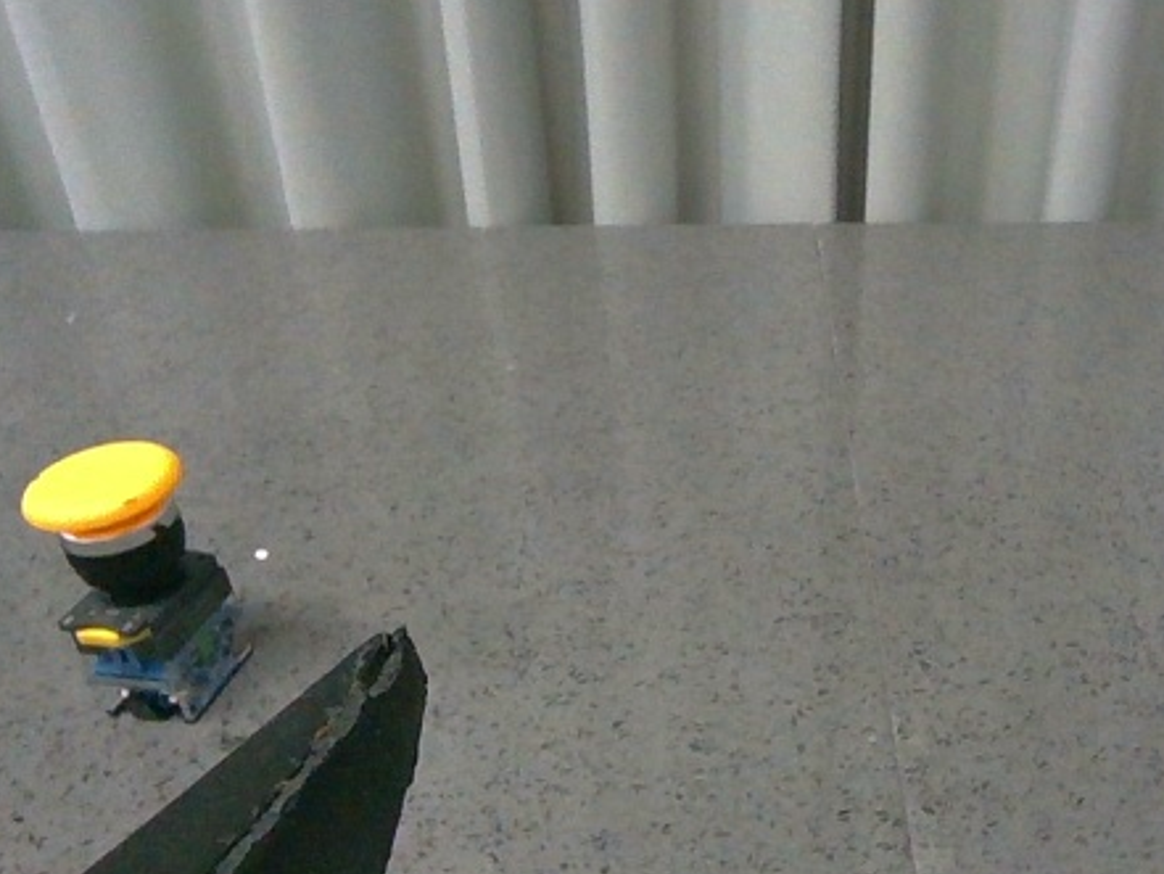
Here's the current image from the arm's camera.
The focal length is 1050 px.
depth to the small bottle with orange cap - 11.5 inches
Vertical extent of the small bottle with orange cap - 3.1 inches
